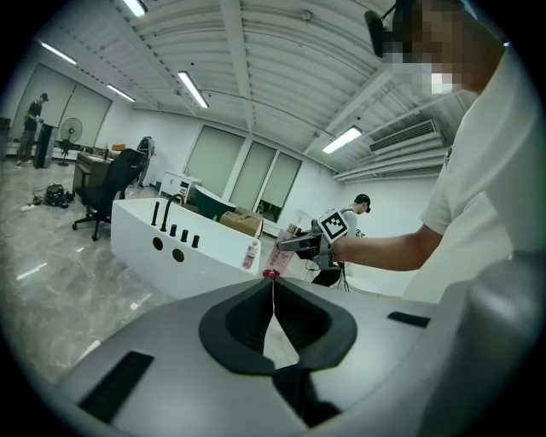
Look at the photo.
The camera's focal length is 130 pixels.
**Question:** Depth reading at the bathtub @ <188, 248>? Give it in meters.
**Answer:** about 0.79 meters

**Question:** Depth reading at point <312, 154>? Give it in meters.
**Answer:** about 3.47 meters

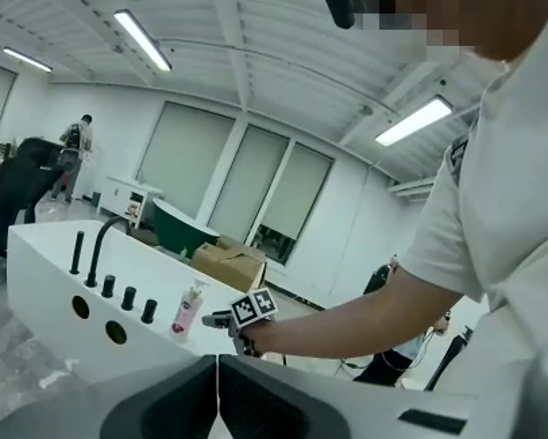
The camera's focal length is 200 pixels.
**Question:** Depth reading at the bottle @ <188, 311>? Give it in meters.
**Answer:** about 0.55 meters

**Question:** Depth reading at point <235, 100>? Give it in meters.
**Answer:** about 3.38 meters

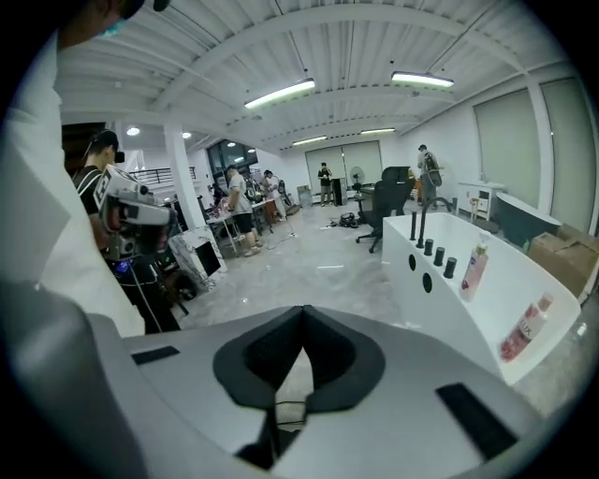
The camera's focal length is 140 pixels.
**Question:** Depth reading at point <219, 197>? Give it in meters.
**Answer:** about 4.26 meters

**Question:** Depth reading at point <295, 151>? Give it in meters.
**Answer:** about 5.21 meters

